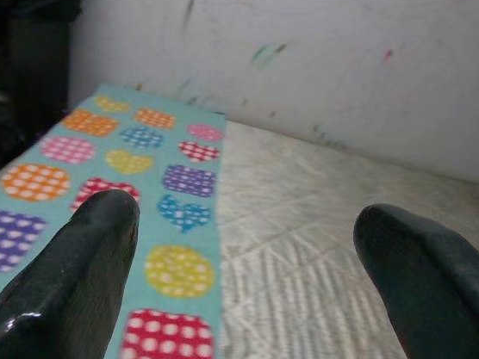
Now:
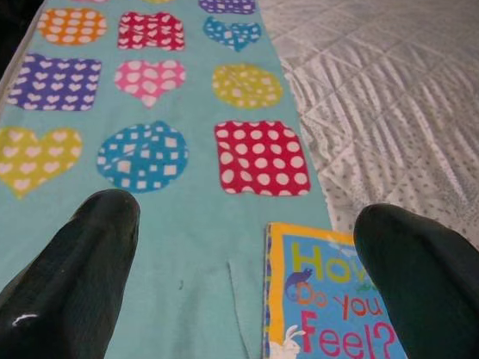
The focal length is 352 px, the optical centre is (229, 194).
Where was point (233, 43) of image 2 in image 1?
[181, 223]
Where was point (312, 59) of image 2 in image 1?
[252, 251]
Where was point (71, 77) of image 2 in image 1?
[9, 232]
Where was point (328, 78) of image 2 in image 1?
[262, 274]
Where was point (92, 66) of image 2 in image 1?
[36, 225]
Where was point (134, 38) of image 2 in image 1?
hidden
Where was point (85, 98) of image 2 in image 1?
[11, 258]
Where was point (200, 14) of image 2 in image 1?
[160, 190]
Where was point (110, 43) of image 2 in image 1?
[64, 204]
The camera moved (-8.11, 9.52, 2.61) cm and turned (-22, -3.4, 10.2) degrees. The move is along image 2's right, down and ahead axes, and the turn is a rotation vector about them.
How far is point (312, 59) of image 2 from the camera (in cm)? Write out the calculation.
Same point in image 1: (252, 251)
Lens distortion: small
Corrected for the turn = (252, 251) rotated by (22, 3.4, -10.2) degrees = (271, 108)
Parallax in y = 108 - 59 = 49 px
Pixels from centre = 108 - 194 = -86 px
Depth = (focal length * move down - pixels from centre * move ahead) / parallax = (352 * 9.52 - (-86) * 2.61) / 49 = (3351.04 - (-224.46)) / 49 = 3575.5 / 49 = 73.0 cm
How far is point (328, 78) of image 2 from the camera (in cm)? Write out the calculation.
Same point in image 1: (262, 274)
Lens distortion: small
Corrected for the turn = (262, 274) rotated by (22, 3.4, -10.2) degrees = (285, 129)
Parallax in y = 129 - 78 = 51 px
Pixels from centre = 129 - 194 = -65 px
Depth = (focal length * move down - pixels from centre * move ahead) / parallax = (352 * 9.52 - (-65) * 2.61) / 51 = (3351.04 - (-169.65)) / 51 = 3520.69 / 51 = 69.0 cm
